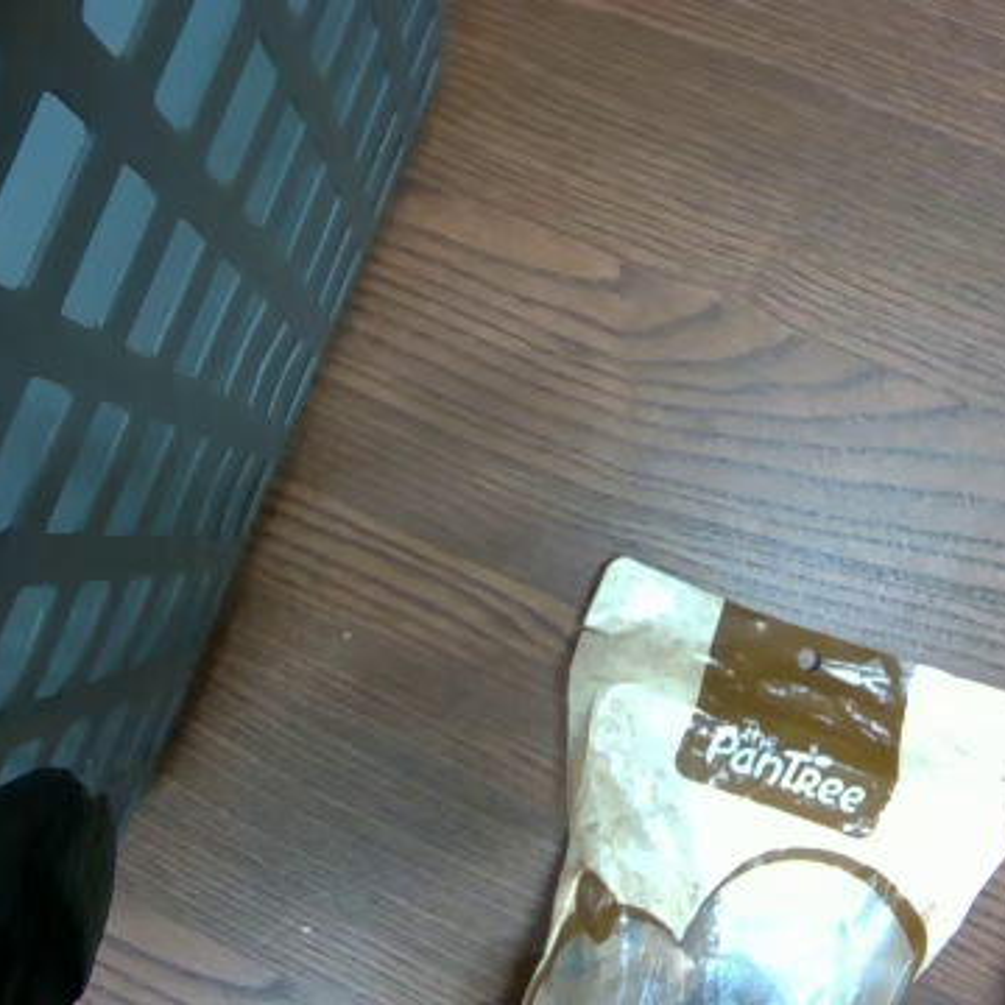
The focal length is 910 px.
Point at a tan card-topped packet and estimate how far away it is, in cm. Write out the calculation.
Position in the image: (799, 771)
Edges: (567, 778), (984, 883)
Size in pixels = √((984 - 567)² + (883 - 778)²) = 430 px
Actual size ≈ 14.3 cm
Depth = focal length · actual size / size in pixels = 910 · 14.3 / 430 = 30.3 cm
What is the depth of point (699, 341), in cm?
32.9
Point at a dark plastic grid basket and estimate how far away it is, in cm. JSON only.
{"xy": [1, 263], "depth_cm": 13.1}
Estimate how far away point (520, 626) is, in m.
0.324
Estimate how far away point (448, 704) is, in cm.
32.4
